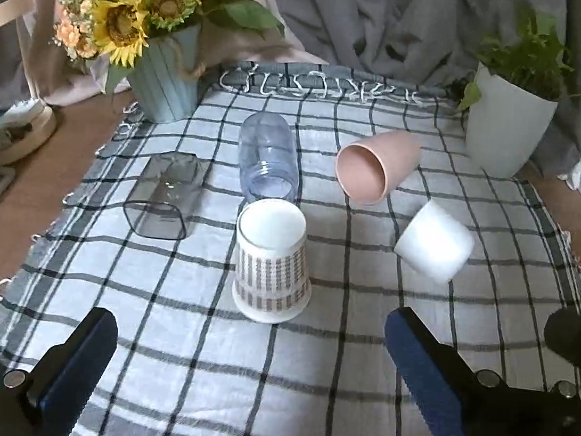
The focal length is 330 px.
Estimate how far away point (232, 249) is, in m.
0.335
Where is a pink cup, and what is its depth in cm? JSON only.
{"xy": [392, 161], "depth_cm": 33.2}
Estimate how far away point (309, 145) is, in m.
0.453
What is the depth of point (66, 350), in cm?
7.8
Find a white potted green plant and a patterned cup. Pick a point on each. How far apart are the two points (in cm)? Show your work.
White potted green plant: at (513, 106), depth ≈ 31.0 cm
Patterned cup: at (270, 282), depth ≈ 24.1 cm
Offset across the image ≈ 38.6 cm
Depth offset = 31.0 - 24.1 = 6.9 cm
Total distance = √(offset across the image² + depth offset²) = √(38.6² + 6.9²) = 39.2 cm
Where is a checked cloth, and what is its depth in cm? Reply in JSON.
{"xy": [300, 411], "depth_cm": 22.0}
